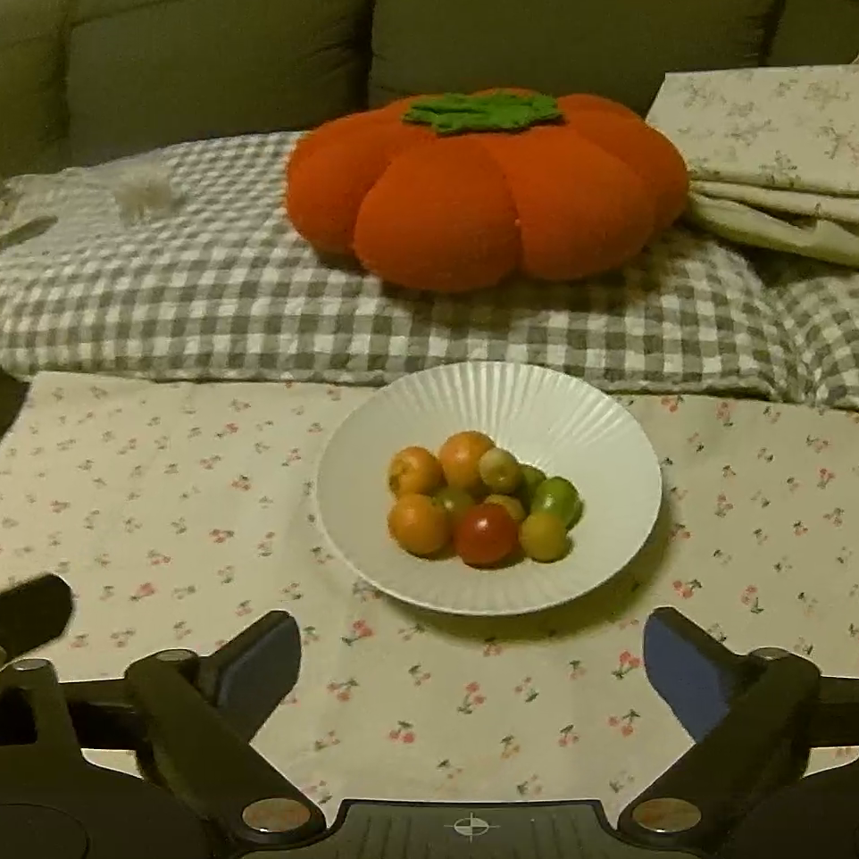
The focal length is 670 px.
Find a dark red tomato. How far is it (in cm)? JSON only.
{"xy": [484, 537], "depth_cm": 36.7}
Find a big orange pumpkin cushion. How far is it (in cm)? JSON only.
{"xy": [559, 199], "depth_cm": 46.3}
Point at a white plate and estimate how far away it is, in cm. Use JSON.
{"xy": [554, 421], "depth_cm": 45.4}
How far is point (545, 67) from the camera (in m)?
0.795
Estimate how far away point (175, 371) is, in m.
0.530
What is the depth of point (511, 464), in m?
0.400
